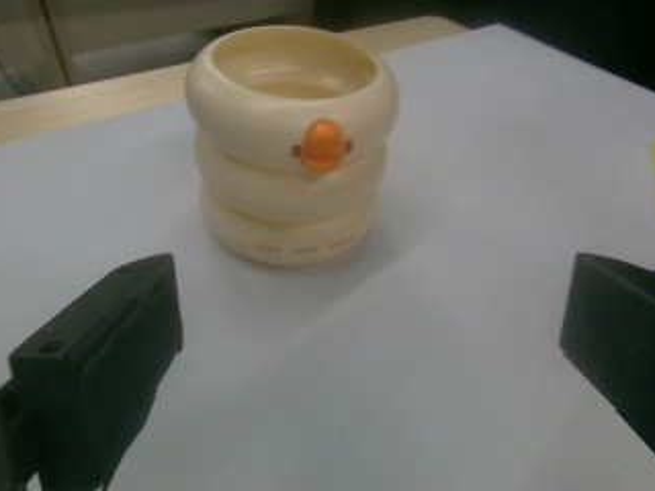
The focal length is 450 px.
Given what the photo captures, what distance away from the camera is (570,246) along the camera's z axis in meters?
0.286

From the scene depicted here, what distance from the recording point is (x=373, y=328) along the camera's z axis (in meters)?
0.228

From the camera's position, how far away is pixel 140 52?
5.237ft

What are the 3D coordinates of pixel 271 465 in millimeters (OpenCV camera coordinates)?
(-23, 88, 178)

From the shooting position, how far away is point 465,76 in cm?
44.9

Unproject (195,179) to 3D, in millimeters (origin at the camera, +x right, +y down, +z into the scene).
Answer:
(-88, -44, 296)

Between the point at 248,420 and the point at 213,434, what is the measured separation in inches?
0.59

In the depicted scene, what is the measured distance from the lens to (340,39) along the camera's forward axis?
0.780 feet

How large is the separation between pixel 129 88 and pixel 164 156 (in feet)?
0.489

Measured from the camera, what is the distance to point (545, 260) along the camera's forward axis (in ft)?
0.903

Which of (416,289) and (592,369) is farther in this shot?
(416,289)

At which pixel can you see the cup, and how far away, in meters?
(293, 144), 0.183 meters

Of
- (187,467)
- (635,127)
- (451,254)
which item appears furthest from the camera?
(635,127)

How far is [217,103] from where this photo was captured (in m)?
0.188

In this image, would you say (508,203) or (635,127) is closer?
(508,203)

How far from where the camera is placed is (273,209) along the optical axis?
211 millimetres

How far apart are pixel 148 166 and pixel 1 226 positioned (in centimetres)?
9.2

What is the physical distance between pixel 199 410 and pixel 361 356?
78mm
